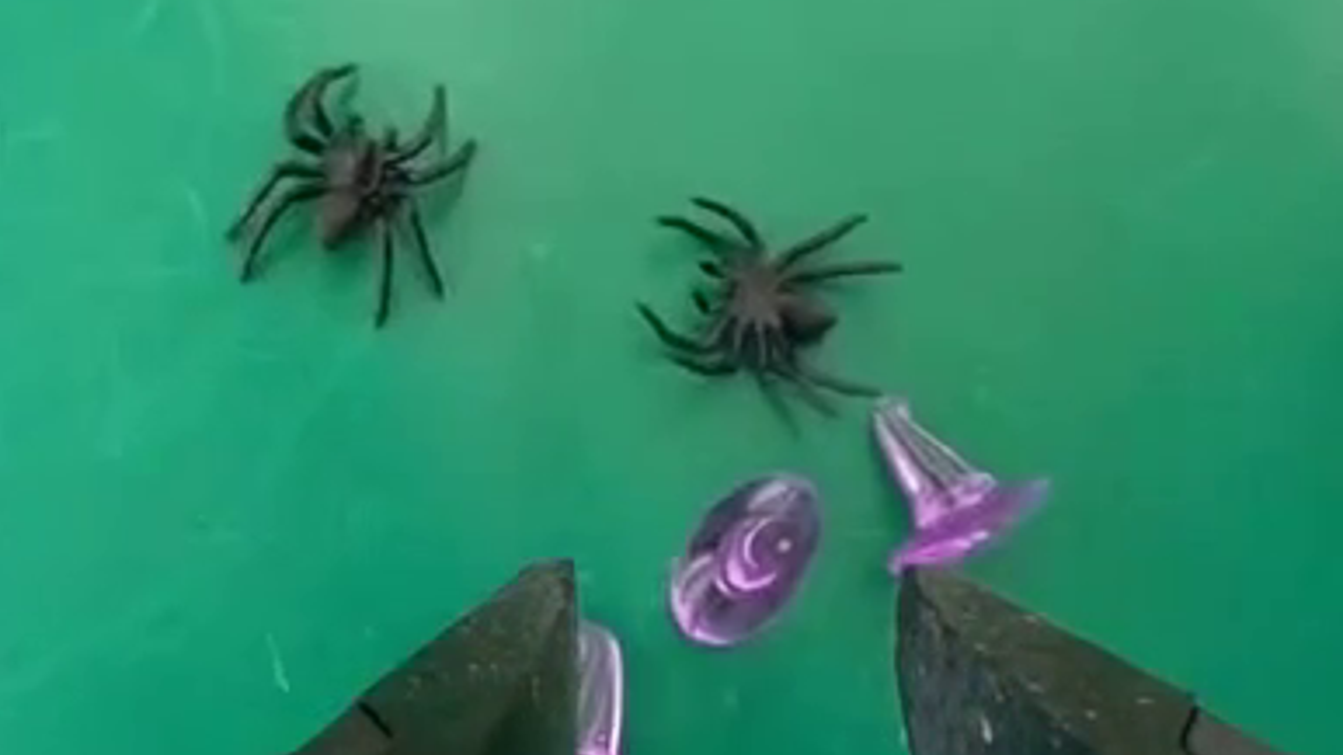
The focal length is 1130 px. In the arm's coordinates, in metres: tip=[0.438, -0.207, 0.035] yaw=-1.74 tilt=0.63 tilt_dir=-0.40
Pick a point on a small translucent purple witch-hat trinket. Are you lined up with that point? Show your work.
Small translucent purple witch-hat trinket: at (965, 506)
Where the gripper would land if lowered straight down: (680, 634)
Offset right in the picture ≈ 0.038 m
Offset up in the picture ≈ 0.017 m
Picture right, in the arm's axes = (cos(yaw), sin(yaw)) = (cos(-1.74), sin(-1.74)) = (-0.168, -0.986)
Picture up, in the arm's axes = (-sin(yaw), cos(yaw)) = (0.986, -0.168)
Move = offset right * picture right + offset up * picture up = 0.038 * (-0.168, -0.986) + 0.017 * (0.986, -0.168) = (0.010, -0.040) m
Goal = tip + move = (0.438, -0.207) + (0.010, -0.040) = (0.448, -0.247) m
Distance to move = sqrt(0.010^2 + (-0.040)^2) = 0.041 m
Lined up (within 0.02 m)? 0.041 >= 0.02, so no
